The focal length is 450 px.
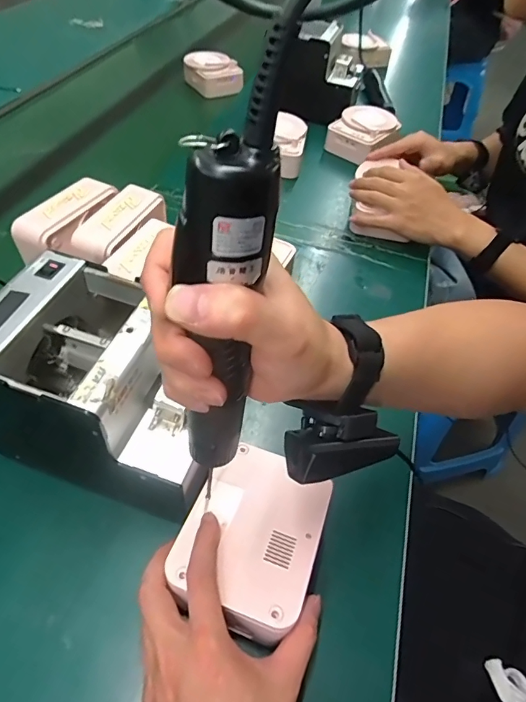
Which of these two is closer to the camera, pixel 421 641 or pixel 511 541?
pixel 421 641

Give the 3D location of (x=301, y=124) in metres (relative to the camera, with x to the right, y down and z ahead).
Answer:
(0.069, -0.409, 0.802)

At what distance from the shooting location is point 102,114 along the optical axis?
94.9cm

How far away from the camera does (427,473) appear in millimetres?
1097

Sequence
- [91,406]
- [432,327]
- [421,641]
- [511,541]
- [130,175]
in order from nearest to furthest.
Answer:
[91,406]
[432,327]
[421,641]
[511,541]
[130,175]

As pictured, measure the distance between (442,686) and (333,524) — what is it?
0.641ft

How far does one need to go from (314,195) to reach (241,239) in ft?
1.997

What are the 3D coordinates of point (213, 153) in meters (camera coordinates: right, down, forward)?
(-0.018, -0.074, 0.168)

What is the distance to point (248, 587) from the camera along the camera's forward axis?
306mm

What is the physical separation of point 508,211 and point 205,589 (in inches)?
28.11

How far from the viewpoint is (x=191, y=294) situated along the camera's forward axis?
18.6 cm

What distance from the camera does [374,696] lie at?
0.342 metres

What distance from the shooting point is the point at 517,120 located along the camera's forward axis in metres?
0.741

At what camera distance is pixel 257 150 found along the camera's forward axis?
16.7 centimetres

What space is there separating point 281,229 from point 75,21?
1.061 meters

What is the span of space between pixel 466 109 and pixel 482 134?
0.771 feet

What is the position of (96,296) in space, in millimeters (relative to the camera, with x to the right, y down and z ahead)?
(-143, -47, 388)

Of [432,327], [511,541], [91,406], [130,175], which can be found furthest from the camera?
[130,175]

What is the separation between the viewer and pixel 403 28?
204.5cm

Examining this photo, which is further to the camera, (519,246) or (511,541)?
(519,246)

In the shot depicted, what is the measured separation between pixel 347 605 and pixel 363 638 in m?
0.026

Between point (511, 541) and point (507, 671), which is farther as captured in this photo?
point (511, 541)

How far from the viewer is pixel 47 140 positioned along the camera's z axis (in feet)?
2.855
